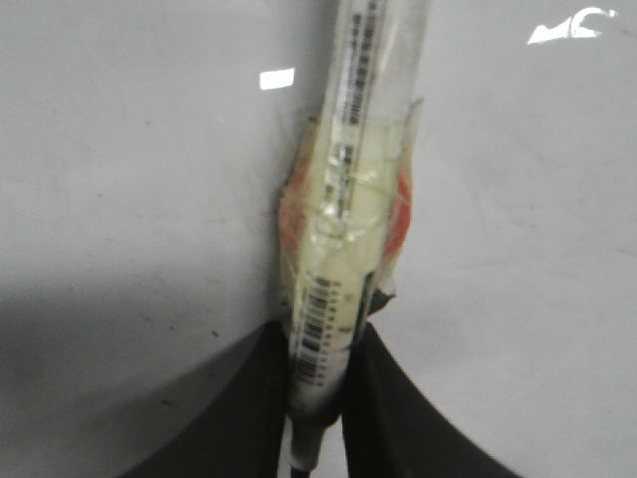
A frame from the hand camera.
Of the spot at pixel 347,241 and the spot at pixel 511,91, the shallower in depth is the spot at pixel 347,241.
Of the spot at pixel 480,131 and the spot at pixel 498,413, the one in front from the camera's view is the spot at pixel 480,131.
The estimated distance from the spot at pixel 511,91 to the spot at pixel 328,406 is 3 inches.
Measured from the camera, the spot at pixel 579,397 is 6 inches away.
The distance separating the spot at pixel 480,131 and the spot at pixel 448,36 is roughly 1 inch.
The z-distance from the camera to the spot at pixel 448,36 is 4 inches.
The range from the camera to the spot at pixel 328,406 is 4 inches.
